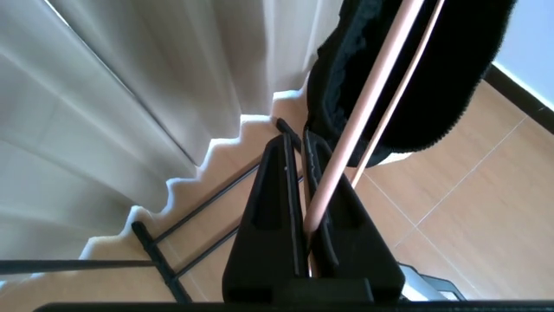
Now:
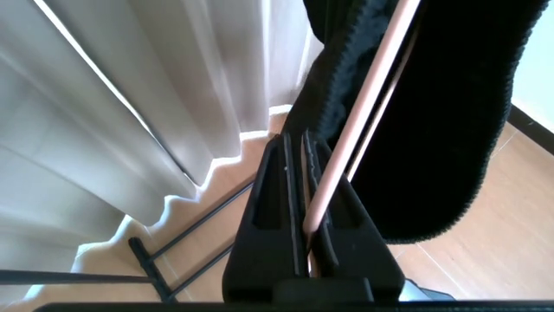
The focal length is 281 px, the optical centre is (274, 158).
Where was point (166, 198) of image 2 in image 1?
[168, 182]
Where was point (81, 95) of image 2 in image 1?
[78, 83]
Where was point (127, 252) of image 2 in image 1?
[131, 235]
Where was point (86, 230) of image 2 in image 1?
[90, 215]
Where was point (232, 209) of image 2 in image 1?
[235, 193]
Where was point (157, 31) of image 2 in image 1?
[155, 14]
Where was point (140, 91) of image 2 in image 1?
[139, 77]
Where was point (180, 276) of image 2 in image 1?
[183, 260]
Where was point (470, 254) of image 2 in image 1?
[471, 240]
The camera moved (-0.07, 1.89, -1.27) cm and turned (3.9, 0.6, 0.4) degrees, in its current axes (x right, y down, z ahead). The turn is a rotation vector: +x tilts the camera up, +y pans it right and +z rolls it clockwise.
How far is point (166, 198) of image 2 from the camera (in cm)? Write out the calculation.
Same point in image 1: (168, 182)
Lens distortion: small
Without the rotation = (168, 182) rotated by (-3.9, -0.6, -0.4) degrees = (164, 202)
Disparity in y = 202 - 198 = 4 px, too small to triangulate
Estimated depth ≈ 125.2 cm
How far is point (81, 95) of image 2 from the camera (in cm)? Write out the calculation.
Same point in image 1: (78, 83)
Lens distortion: small
Without the rotation = (78, 83) rotated by (-3.9, -0.6, -0.4) degrees = (76, 104)
Disparity in y = 104 - 95 = 9 px, too small to triangulate
Estimated depth ≈ 57.4 cm
